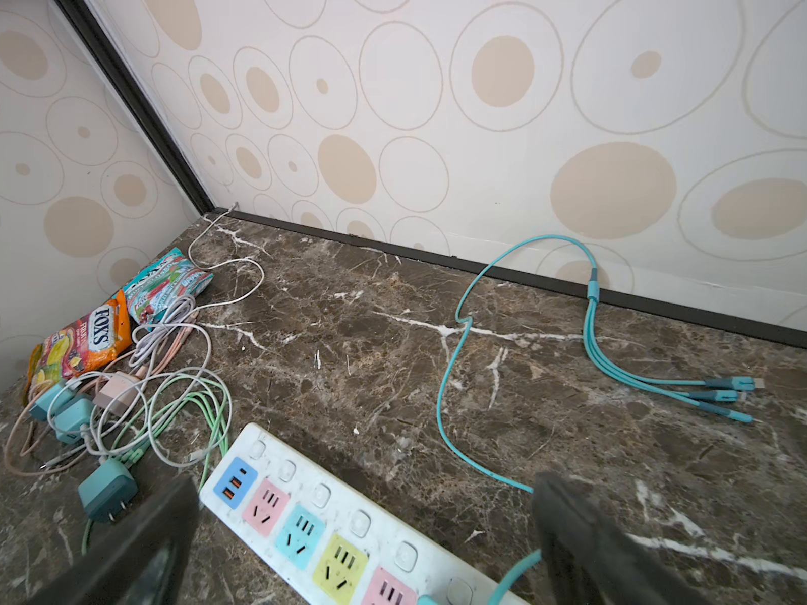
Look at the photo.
Input: Which way should a wrist camera swing, left or right, to re-center its view from the plug seen at 108,488 to the power strip seen at 350,557?
Output: right
Input: A hand reaching in from which edge of the photo is more likely to knock the plug seen at 108,488, left or right?
Output: left
